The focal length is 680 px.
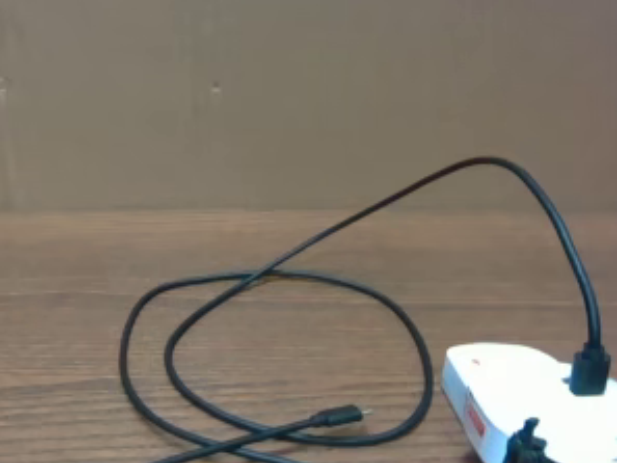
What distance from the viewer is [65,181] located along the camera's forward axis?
0.598 metres

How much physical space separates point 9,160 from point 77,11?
0.494 feet

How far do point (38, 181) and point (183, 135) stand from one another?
5.64 inches

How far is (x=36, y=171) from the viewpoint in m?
0.590

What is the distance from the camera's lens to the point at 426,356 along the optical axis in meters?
0.440

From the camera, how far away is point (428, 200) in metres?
0.660

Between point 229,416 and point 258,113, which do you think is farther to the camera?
point 258,113

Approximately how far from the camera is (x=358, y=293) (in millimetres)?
509

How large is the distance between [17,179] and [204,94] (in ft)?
0.628

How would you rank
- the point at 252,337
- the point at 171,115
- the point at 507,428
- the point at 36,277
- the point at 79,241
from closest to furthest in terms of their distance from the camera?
the point at 507,428 → the point at 252,337 → the point at 36,277 → the point at 79,241 → the point at 171,115

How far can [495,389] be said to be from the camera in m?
0.347

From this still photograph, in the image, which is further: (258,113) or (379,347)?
(258,113)

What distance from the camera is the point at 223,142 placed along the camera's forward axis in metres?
0.607

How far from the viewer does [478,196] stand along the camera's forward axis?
2.184 ft

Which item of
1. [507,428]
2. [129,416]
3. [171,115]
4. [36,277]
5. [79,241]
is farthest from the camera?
[171,115]

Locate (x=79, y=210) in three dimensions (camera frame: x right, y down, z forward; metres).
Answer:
(-0.214, -0.020, 0.608)

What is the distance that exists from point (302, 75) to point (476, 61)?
148 millimetres

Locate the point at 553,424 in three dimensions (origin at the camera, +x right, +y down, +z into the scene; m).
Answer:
(0.104, 0.084, 0.320)

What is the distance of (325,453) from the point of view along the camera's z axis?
35.6cm

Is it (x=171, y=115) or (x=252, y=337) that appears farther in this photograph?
(x=171, y=115)

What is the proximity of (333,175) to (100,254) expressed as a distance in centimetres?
22.7

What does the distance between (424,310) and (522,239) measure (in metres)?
0.158

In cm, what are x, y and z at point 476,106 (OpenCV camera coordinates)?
(14.2, -10.9, 63.1)
